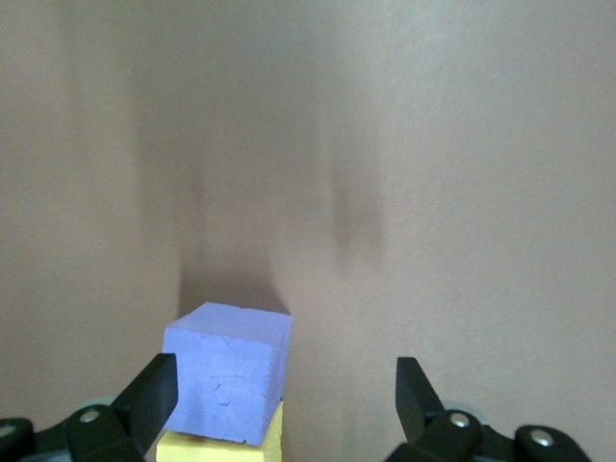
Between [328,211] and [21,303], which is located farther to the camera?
[21,303]

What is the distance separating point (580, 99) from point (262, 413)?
0.865ft

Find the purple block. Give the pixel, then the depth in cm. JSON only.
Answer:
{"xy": [229, 370], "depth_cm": 19.7}

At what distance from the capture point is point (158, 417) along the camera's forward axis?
0.434 feet

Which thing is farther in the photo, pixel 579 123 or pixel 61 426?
pixel 579 123

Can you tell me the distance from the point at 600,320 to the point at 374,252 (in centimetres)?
14.7

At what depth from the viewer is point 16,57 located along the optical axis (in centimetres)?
26.6

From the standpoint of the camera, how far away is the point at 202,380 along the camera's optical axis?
197mm

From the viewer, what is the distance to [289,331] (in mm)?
249

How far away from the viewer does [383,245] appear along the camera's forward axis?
9.67 inches

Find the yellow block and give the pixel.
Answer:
(220, 450)

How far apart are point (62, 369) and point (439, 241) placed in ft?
0.944

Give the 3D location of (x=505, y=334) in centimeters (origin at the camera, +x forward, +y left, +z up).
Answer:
(24.0, -12.6, -6.4)

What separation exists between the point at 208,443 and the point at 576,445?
0.174 m

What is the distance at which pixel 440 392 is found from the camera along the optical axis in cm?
24.6

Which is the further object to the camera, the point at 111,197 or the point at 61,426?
the point at 111,197

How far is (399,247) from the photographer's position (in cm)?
24.4

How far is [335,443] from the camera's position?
256 millimetres

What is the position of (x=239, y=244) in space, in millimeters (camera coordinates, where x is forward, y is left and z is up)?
(256, 49, -7)
